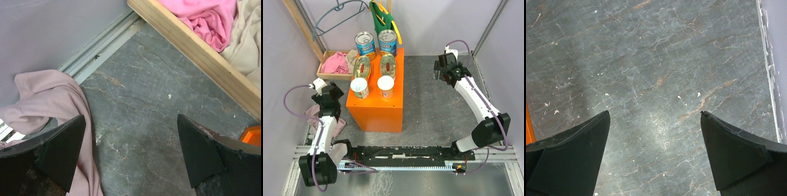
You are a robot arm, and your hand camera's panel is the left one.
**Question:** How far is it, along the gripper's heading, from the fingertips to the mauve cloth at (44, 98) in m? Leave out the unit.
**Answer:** 0.084

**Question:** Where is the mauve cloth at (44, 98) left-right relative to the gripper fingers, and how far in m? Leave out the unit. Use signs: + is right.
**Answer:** -0.140

